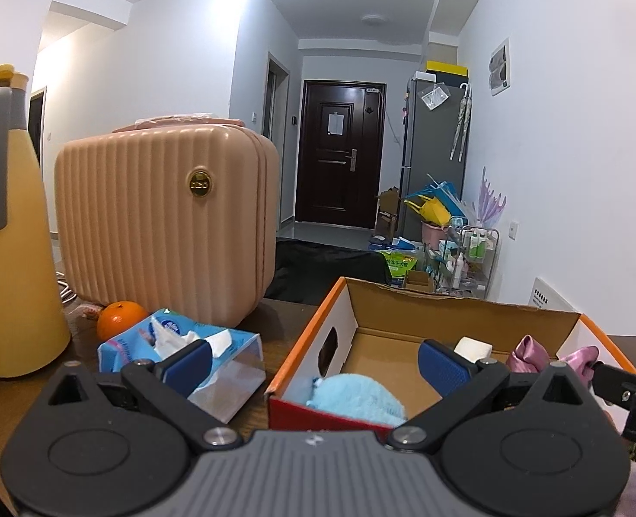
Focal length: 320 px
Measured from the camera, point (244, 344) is 0.260 m away.
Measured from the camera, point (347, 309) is 0.374 m away.
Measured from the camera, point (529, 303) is 1.215 m away.
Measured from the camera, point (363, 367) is 0.328 m away.
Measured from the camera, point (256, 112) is 2.932 m away.
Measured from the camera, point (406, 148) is 2.657 m away.
